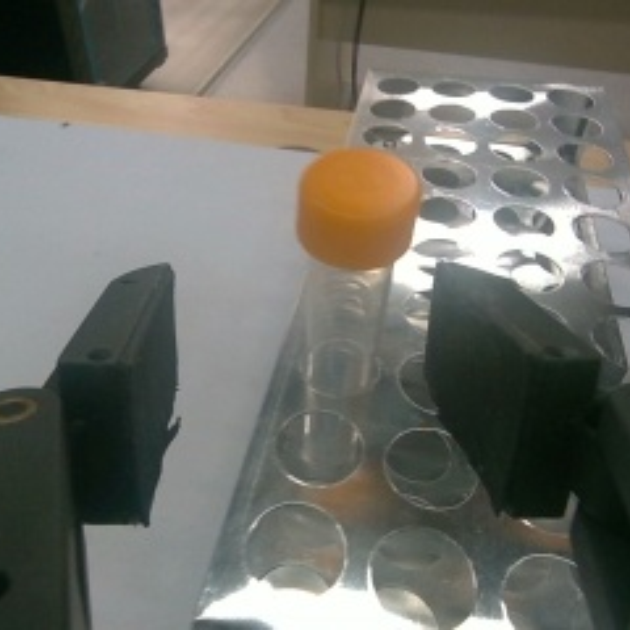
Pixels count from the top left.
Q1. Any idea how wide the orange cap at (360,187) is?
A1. 1.9 centimetres

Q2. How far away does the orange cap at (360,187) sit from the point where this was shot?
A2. 9.5 centimetres

